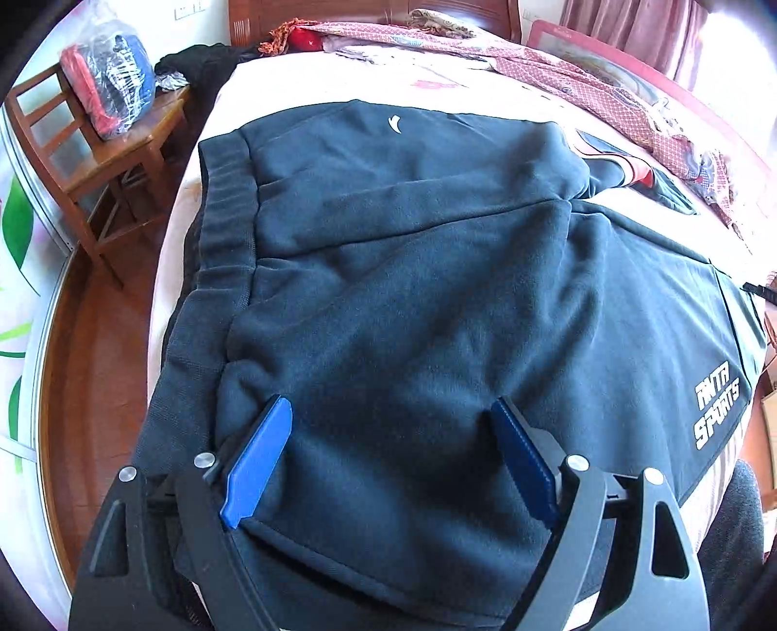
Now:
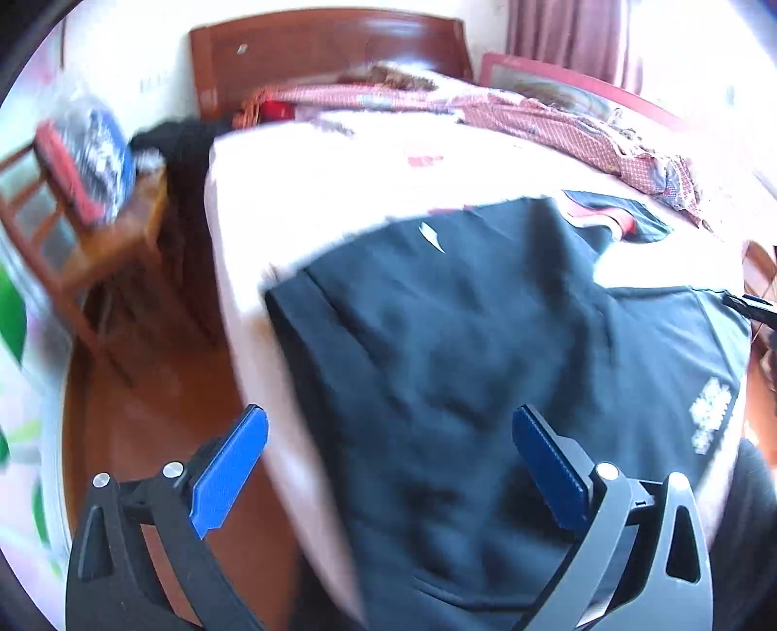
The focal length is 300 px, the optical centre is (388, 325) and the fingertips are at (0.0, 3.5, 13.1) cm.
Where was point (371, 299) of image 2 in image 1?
[290, 155]
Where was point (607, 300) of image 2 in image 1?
[596, 214]
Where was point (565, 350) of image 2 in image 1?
[511, 225]
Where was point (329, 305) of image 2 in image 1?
[248, 157]
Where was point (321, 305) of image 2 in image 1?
[240, 157]
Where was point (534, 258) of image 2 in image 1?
[512, 155]
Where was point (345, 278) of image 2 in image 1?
[272, 136]
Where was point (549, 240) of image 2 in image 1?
[535, 143]
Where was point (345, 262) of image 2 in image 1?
[279, 122]
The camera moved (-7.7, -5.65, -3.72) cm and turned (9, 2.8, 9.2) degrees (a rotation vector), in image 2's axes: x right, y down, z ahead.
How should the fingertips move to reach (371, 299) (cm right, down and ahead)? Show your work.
In image 1: (290, 155)
Lens distortion: too large to triangulate
Estimated depth ≈ 21.8 cm
Right of the camera = (x - centre x) * depth / focal length = (371 - 388) * 21.8 / 300 = -1.2 cm
Down from the camera = (y - centre y) * depth / focal length = (299 - 325) * 21.8 / 300 = -1.9 cm
Offset = (right, down, depth) - fingertips = (-1.2, -1.9, 21.8) - (0.0, 3.5, 13.1) = (-1.2, -5.4, 8.7) cm
Would the fingertips close on that exact spot? no
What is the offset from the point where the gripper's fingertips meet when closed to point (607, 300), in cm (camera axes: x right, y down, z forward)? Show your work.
In image 1: (596, 214)
Lens distortion: too large to triangulate
Estimated depth ≈ 23.5 cm
Right of the camera ≈ 21.4 cm
Down from the camera ≈ -2.5 cm
Offset = (right, down, depth) - fingertips = (21.4, -2.5, 23.5) - (0.0, 3.5, 13.1) = (21.4, -6.0, 10.4) cm
Would the fingertips close on that exact spot? no
